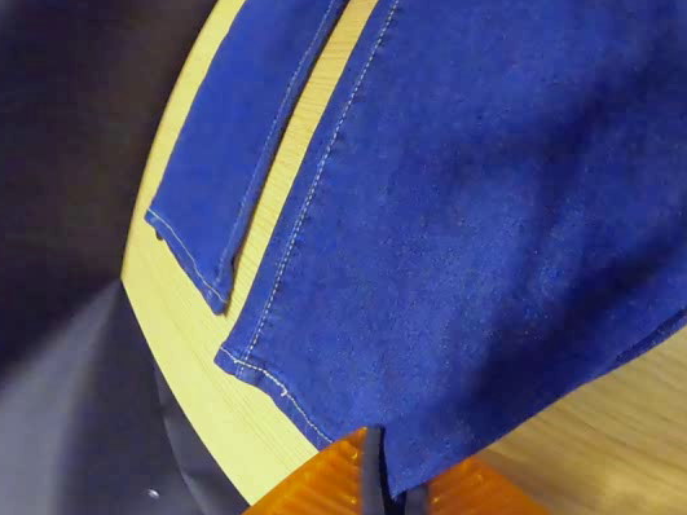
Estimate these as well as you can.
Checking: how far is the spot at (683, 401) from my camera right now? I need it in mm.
82 mm

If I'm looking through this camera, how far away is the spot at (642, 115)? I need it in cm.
8.3 cm

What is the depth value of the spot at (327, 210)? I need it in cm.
18.3 cm

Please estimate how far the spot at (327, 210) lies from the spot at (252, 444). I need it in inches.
6.9 in

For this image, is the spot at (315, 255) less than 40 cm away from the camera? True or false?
True

